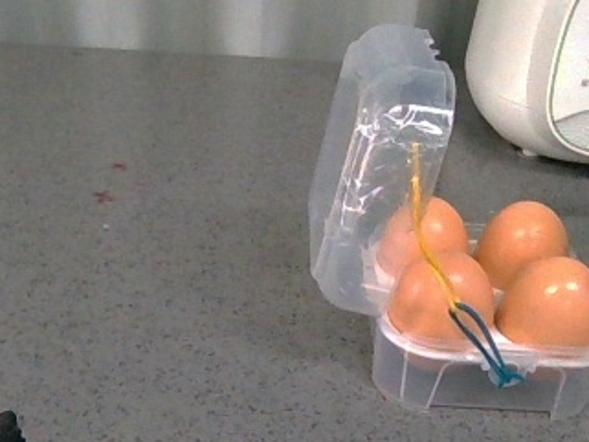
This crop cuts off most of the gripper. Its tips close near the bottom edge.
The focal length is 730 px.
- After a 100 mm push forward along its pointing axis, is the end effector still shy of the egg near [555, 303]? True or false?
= true
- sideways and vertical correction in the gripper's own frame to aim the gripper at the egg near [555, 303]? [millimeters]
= right 110, then down 82
